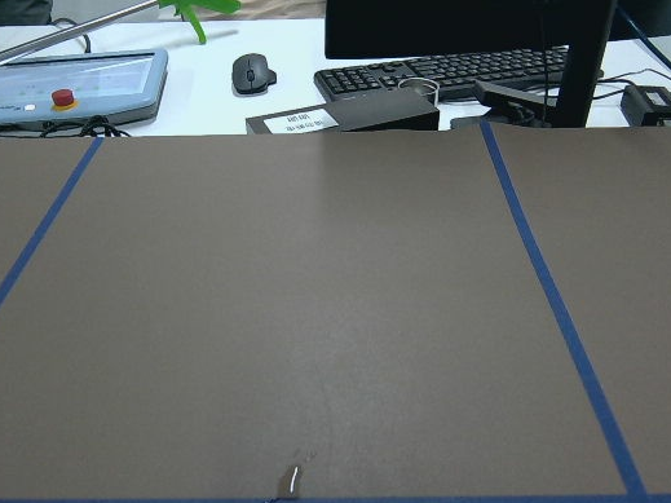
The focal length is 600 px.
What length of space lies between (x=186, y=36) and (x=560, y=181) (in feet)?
2.735

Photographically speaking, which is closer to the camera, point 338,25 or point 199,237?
point 199,237

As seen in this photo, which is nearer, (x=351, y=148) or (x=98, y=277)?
(x=98, y=277)

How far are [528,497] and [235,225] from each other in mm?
296

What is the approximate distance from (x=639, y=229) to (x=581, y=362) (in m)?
0.166

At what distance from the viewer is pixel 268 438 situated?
1.113 feet

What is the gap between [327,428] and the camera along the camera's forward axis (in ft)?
1.131

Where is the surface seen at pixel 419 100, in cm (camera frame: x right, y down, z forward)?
(10.6, -19.1, 75.1)

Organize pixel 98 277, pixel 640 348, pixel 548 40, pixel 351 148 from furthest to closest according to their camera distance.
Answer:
pixel 548 40 → pixel 351 148 → pixel 98 277 → pixel 640 348

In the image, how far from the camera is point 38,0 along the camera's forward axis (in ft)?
4.877

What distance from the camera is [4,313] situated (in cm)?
41.5

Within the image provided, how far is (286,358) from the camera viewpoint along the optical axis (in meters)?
0.384

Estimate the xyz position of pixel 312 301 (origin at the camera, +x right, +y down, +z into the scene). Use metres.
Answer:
(-0.017, 0.036, 0.425)

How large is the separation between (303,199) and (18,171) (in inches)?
11.07

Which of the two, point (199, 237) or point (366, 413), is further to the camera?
point (199, 237)

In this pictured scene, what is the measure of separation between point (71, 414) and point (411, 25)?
1.747 ft

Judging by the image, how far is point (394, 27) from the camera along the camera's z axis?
2.194 feet

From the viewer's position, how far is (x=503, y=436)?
0.342 meters

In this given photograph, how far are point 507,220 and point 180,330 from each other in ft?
0.912

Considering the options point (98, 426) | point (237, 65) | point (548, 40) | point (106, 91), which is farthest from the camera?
point (237, 65)

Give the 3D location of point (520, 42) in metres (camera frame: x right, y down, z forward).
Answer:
(0.218, -0.248, 0.706)

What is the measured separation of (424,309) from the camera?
0.420 metres

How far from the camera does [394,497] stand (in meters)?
0.314
